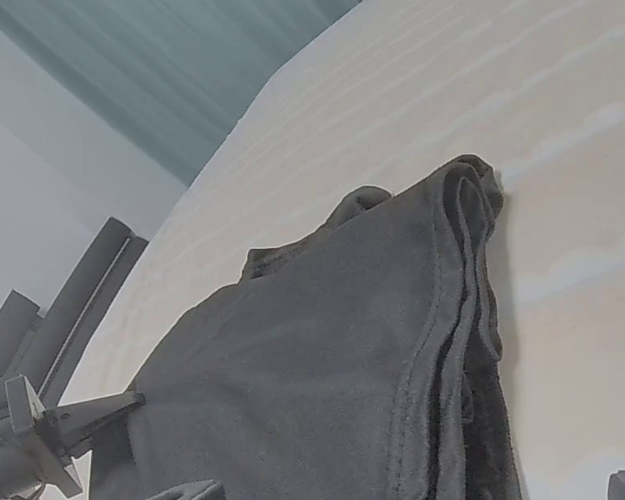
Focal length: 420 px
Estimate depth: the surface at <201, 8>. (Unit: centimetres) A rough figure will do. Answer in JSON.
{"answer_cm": 176}
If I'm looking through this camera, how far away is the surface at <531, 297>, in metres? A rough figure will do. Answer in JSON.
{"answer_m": 0.14}
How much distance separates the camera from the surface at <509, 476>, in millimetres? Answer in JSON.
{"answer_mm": 102}
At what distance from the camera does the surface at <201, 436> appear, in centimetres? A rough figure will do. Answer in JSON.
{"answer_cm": 23}
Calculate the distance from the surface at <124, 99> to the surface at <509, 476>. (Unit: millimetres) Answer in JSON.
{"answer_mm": 2664}
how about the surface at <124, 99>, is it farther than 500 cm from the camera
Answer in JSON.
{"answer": false}
